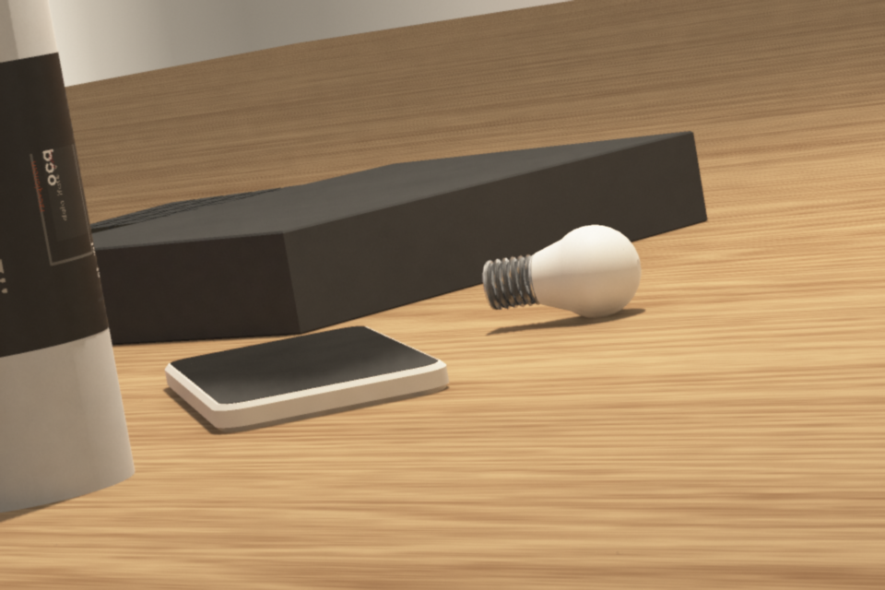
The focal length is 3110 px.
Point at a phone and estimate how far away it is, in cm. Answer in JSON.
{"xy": [303, 377], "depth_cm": 91.6}
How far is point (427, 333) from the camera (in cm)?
104.6
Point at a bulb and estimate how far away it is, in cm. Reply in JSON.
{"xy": [569, 275], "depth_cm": 99.4}
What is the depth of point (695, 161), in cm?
126.3
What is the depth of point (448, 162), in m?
1.326
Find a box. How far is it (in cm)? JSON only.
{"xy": [382, 237], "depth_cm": 113.7}
